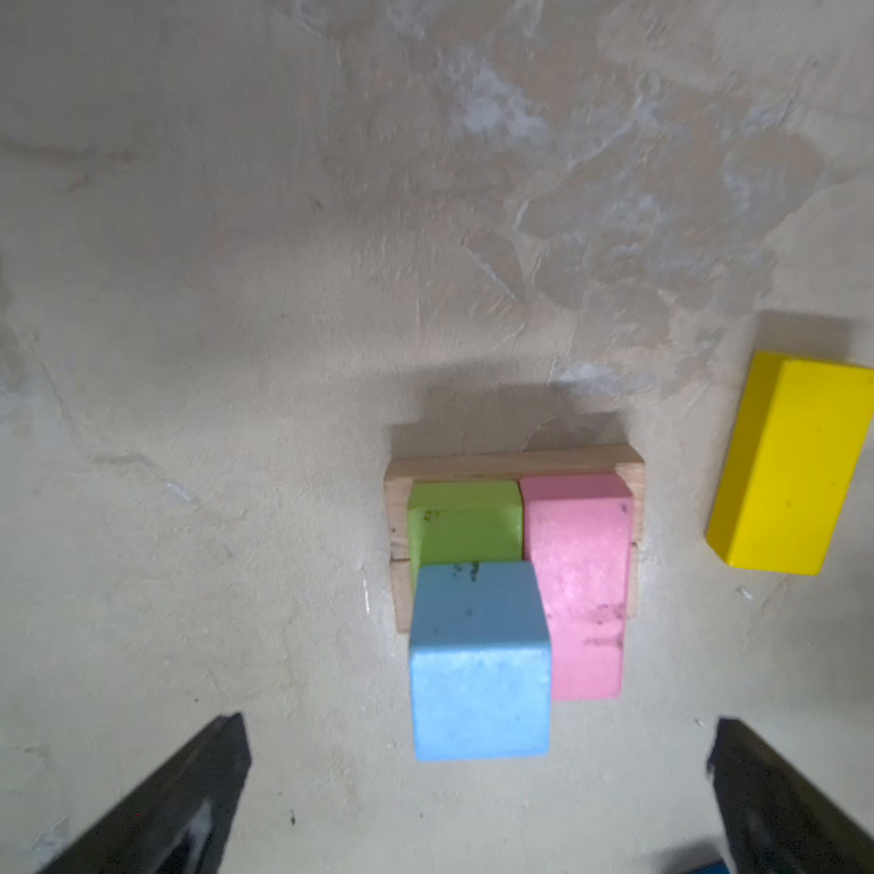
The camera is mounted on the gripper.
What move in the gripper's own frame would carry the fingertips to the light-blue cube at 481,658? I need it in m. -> right 0.002 / up 0.002 / forward 0.009
